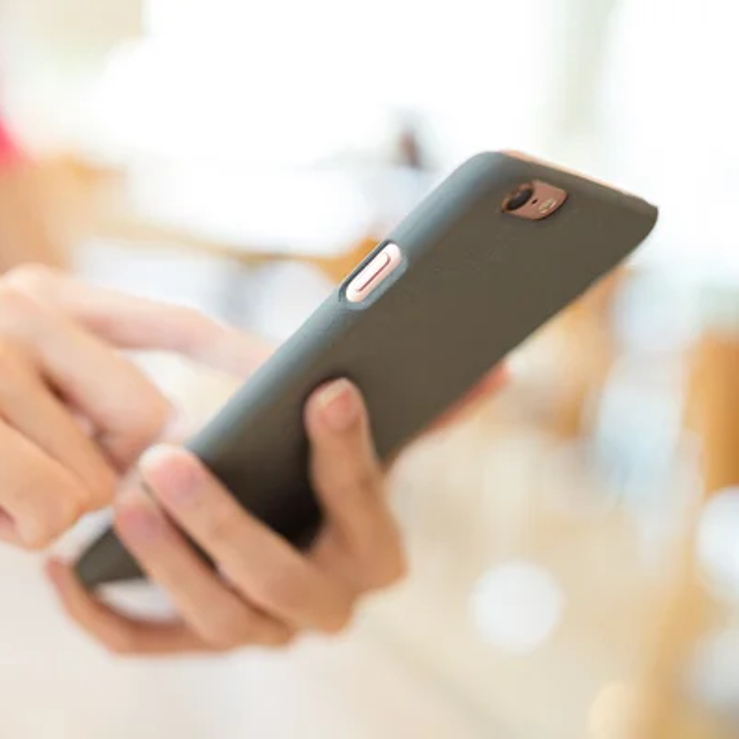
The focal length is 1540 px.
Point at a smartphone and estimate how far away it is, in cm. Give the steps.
Pixel: (415, 330)
Edges: (82, 580), (604, 186)
Size in pixels = √((604 − 82)² + (580 − 186)²) = 654 px
Real size ≈ 12.8 cm
Distance from the camera = focal length × real size / size in pixels = 1540 × 12.8 / 654 = 30.1 cm
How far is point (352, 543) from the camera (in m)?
0.35
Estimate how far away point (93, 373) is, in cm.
32.4
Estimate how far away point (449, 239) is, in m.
0.27
